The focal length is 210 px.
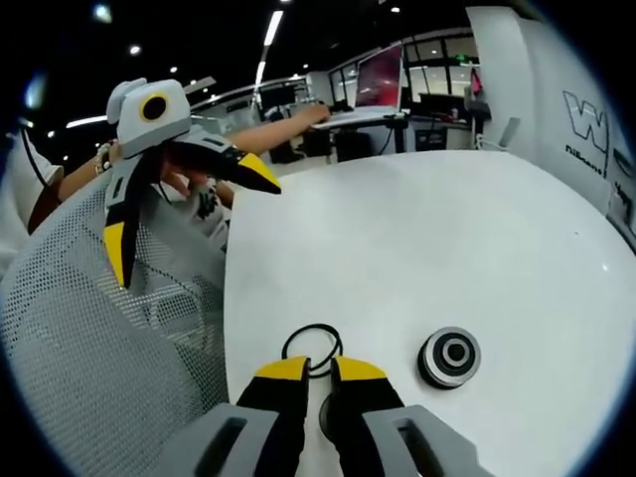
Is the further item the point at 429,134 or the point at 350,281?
the point at 429,134

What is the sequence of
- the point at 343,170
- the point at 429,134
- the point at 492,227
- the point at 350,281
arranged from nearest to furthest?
the point at 350,281, the point at 492,227, the point at 343,170, the point at 429,134

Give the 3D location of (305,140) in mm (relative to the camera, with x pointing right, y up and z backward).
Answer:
(-230, 1712, -2852)

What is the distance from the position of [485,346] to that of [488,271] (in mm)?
86

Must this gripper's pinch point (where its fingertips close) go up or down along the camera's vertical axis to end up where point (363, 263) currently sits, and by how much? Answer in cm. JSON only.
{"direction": "up", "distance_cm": 5.2}

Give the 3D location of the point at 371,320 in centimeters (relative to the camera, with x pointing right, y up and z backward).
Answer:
(3.9, -5.2, -15.3)

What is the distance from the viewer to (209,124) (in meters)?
3.394

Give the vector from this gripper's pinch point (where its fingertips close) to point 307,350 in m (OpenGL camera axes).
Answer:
(-0.014, -0.009, -0.017)

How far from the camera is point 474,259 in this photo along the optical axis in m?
0.179

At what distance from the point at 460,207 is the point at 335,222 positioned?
192mm

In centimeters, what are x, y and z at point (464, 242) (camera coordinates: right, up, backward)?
(16.5, 1.2, -20.0)

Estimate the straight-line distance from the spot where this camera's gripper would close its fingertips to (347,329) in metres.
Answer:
0.031

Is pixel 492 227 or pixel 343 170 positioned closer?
pixel 492 227

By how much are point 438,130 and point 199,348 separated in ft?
7.113

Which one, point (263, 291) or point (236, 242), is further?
point (236, 242)

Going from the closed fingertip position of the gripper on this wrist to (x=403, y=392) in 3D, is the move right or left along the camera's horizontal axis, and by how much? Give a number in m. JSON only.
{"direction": "right", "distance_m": 0.049}

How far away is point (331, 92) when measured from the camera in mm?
3619

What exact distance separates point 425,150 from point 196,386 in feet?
6.923

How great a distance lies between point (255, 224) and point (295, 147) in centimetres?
315.2

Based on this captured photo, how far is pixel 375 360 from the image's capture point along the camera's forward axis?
0.128 metres

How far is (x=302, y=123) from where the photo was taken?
1.531 feet

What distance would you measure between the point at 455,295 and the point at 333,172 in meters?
0.352

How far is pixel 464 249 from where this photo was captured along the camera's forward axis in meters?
0.191

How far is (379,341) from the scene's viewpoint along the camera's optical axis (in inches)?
5.47

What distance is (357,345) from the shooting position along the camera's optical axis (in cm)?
14.0

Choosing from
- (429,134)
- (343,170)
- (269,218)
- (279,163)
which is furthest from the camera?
(279,163)

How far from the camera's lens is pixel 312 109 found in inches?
18.83
